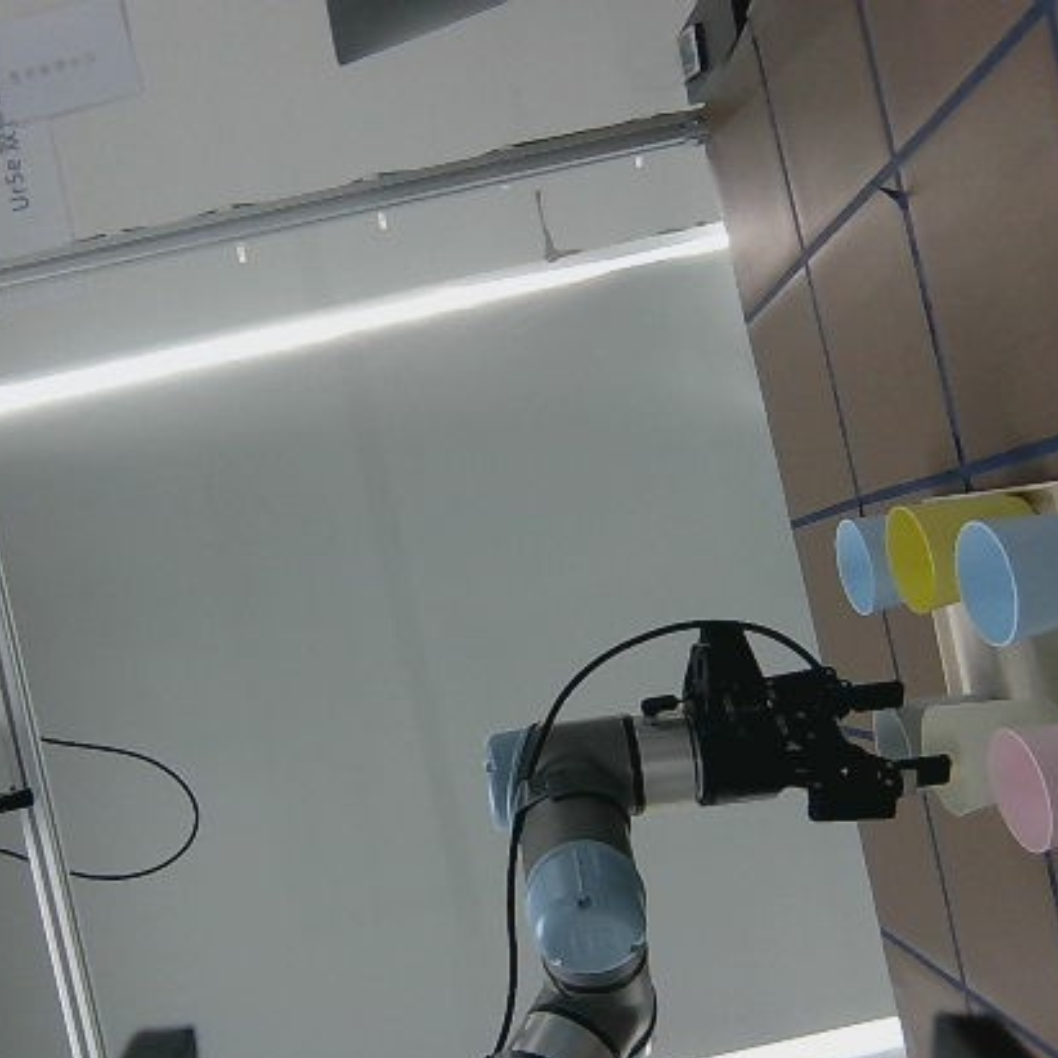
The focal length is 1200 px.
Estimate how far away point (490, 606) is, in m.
2.593
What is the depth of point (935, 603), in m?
0.816
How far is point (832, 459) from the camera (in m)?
1.188
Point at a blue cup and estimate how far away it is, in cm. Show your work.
Position in the image: (1046, 572)
Endpoints: (1037, 517), (1056, 629)
Size in the image = sqrt((1056 - 1037)^2 + (629 - 517)^2) = 114 px
Actual size ≈ 6.6 cm
Depth = focal length * actual size / size in the image = 1200 * 6.6 / 114 = 69.5 cm
